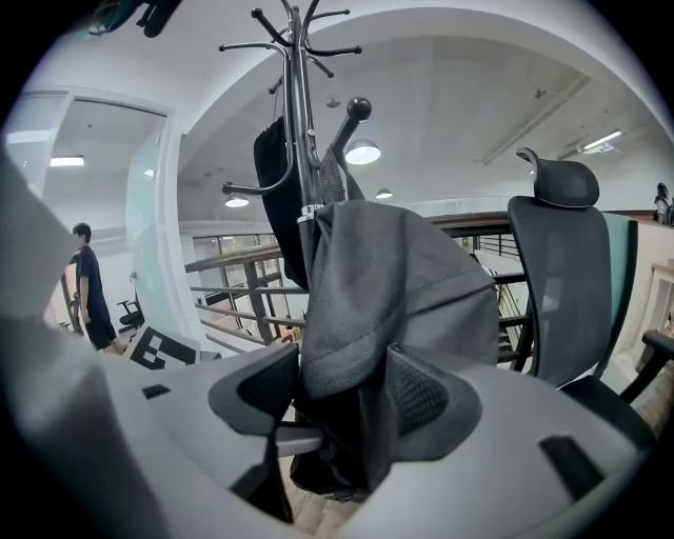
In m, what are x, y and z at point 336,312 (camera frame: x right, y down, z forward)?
(-0.003, 0.027, 0.095)

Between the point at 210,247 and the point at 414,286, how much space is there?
5284 millimetres

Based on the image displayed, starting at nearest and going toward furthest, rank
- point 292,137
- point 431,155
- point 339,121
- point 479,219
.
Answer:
1. point 292,137
2. point 479,219
3. point 339,121
4. point 431,155

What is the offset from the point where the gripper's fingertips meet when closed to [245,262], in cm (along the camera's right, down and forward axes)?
(-50.4, -8.1, 67.6)

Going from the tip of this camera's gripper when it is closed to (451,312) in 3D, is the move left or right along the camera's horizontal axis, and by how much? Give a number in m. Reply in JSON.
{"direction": "right", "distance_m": 0.083}

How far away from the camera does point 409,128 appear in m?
2.714

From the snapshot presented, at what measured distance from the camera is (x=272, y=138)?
20.7 cm

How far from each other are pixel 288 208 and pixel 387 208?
169 millimetres

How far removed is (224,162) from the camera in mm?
2614

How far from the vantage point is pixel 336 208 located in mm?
116

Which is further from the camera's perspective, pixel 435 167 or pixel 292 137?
pixel 435 167

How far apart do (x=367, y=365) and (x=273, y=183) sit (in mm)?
260

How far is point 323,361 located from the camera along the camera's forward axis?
0.086 m

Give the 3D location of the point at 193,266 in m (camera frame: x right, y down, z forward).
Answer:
(-1.153, -0.008, 0.982)

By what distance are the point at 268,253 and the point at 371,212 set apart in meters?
0.693

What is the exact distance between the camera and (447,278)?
0.326 ft

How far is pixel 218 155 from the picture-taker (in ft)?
7.692

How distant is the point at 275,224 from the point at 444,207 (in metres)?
6.211

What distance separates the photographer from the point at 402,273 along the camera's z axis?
0.336 ft

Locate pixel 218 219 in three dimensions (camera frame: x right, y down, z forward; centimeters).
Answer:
(-346.4, -137.0, 376.3)

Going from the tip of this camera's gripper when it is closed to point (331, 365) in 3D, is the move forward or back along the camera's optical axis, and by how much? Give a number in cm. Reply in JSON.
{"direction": "back", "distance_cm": 2.2}

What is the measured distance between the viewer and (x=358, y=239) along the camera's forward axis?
110mm

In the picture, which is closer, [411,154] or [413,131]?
[413,131]

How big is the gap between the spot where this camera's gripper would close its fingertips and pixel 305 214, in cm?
16.8

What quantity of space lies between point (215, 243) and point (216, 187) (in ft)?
5.271

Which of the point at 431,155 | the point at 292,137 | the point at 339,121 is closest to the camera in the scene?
the point at 292,137

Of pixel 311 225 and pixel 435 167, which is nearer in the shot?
pixel 311 225
